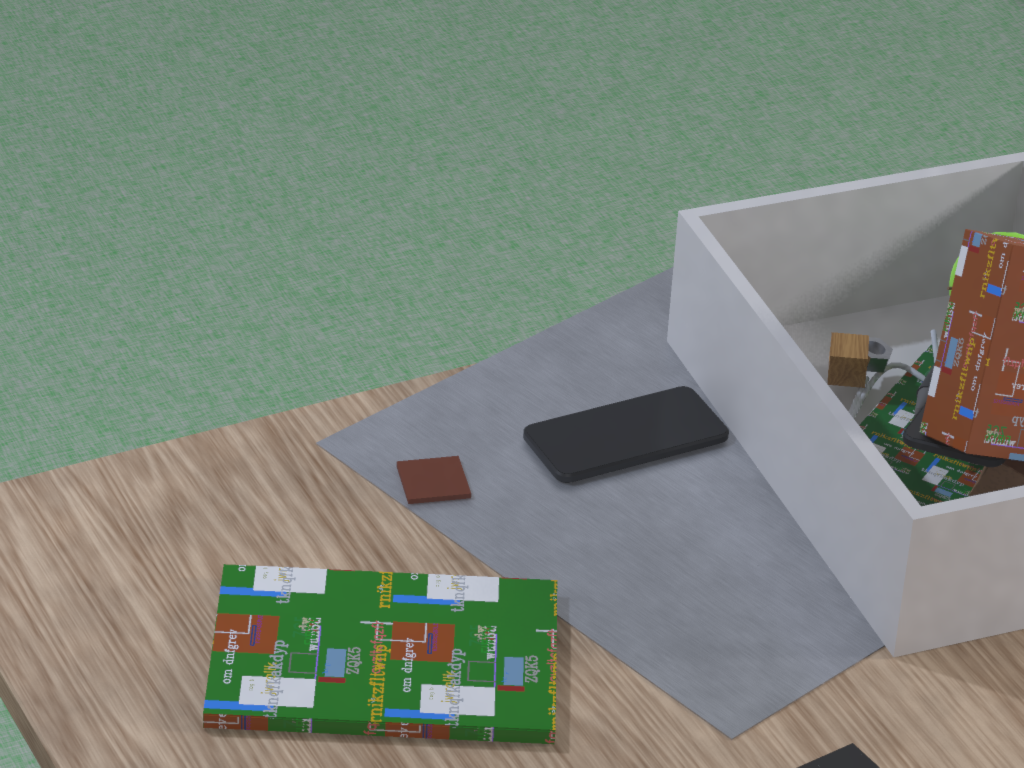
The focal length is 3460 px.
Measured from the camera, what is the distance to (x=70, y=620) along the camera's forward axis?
2.38m

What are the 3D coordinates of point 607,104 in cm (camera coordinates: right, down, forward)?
(12.7, -37.3, 462.4)

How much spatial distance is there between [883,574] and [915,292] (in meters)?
0.42

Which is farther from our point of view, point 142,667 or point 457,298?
point 457,298

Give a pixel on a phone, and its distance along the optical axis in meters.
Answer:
(625, 434), 2.574 meters

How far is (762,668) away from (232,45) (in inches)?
97.78

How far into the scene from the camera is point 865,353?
8.530ft

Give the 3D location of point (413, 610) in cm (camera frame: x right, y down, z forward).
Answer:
(-6.8, 15.6, 238.9)

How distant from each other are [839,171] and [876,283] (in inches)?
71.19

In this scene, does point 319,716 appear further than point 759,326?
No

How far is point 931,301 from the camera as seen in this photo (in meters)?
2.75

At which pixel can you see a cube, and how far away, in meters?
(848,360), 2.598 meters

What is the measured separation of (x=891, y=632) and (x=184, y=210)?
2.12m

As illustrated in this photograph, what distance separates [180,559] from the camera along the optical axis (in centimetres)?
244.4

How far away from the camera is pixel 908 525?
2329 millimetres

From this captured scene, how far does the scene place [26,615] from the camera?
238.6cm

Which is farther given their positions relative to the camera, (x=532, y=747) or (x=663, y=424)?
(x=663, y=424)

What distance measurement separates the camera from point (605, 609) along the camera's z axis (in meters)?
2.42

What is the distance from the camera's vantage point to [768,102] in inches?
182.97
